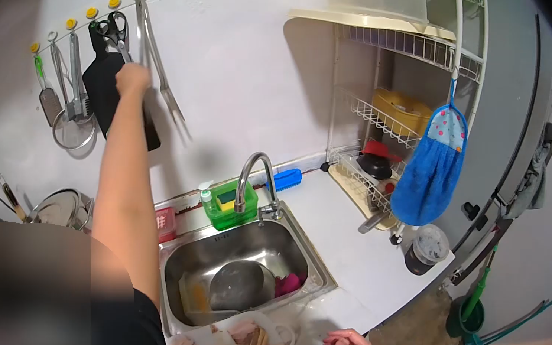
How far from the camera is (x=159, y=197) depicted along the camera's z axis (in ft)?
2.20

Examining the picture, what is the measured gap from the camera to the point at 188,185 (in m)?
0.70

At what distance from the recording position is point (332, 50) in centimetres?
61.9

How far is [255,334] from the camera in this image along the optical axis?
0.41m

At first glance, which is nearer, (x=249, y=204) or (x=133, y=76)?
(x=133, y=76)

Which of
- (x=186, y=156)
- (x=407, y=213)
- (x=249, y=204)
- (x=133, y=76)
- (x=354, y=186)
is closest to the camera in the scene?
(x=133, y=76)

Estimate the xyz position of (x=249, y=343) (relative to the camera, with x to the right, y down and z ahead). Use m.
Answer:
(-0.046, 0.376, 0.398)

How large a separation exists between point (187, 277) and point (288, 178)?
0.49m

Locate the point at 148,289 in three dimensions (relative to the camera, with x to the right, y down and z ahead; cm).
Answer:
(-11.0, 10.1, 15.6)

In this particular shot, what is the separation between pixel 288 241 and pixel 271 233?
0.07m

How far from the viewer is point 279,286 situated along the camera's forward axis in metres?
0.67

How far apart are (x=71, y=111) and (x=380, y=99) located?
2.682ft

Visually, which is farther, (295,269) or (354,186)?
(354,186)

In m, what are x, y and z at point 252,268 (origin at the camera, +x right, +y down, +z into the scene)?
(-0.069, 0.295, 0.652)

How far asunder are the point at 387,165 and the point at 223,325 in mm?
730

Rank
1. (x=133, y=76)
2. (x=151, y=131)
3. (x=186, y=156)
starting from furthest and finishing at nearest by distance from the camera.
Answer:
(x=186, y=156) > (x=151, y=131) > (x=133, y=76)

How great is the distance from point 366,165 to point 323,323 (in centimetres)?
54.6

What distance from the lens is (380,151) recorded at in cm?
84.0

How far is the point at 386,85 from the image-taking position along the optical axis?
728 mm

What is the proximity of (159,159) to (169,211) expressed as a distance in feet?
0.61

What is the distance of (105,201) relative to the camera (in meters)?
0.17

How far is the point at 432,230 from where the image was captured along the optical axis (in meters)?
0.51

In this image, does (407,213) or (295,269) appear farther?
(295,269)
